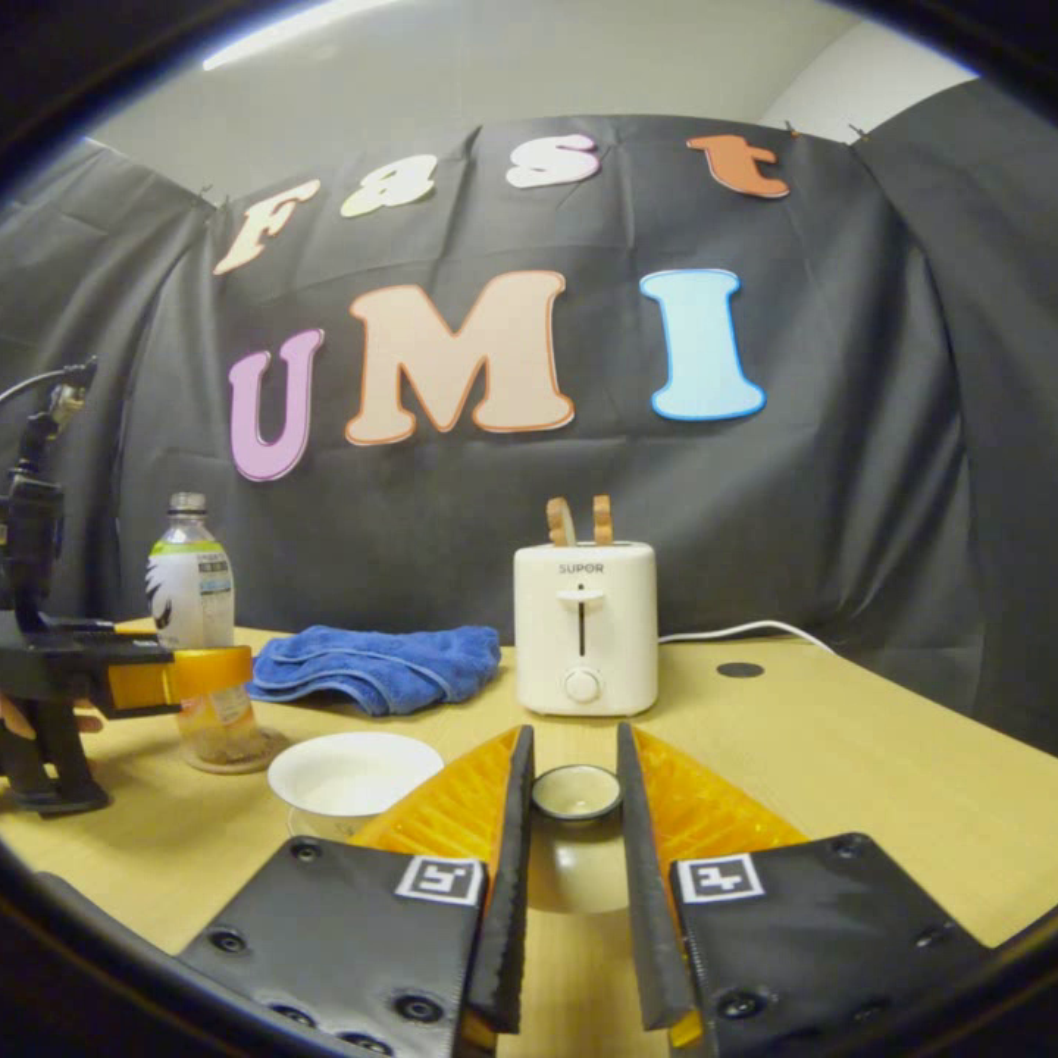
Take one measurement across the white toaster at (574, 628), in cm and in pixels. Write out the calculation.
Physical size ≈ 13.2 cm
Edge pixels: (515, 628), (656, 628)
Size in the image = 656 - 515 = 141 px
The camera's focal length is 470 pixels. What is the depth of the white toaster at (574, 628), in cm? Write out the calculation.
Depth = focal length * physical size / size in the image = 470 * 13.2 / 141 = 44.0 cm
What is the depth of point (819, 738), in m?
0.337
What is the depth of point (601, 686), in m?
0.415
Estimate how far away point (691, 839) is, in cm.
7.8
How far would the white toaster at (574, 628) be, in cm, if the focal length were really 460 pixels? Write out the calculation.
Depth = focal length * physical size / size in the image = 460 * 13.2 / 141 = 43.1 cm
